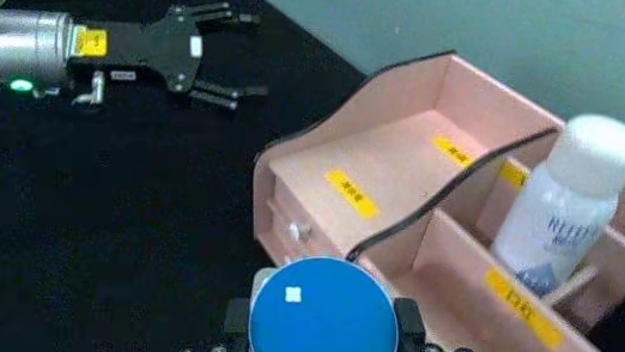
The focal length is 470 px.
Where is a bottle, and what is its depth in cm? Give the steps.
Pixel: (559, 214)
Endpoints: (516, 275), (621, 123)
Apparent size = sqrt((621 - 516)^2 + (275 - 123)^2) = 185 px
Real size: about 9.7 cm
Depth = focal length * real size / apparent size = 470 * 9.7 / 185 = 24.6 cm
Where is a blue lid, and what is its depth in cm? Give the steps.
Pixel: (322, 320)
Endpoints: (250, 331), (396, 331)
Apparent size = 396 - 250 = 146 px
Real size: about 4.6 cm
Depth = focal length * real size / apparent size = 470 * 4.6 / 146 = 14.8 cm
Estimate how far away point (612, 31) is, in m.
0.37
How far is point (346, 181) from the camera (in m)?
0.34
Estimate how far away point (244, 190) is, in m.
0.45
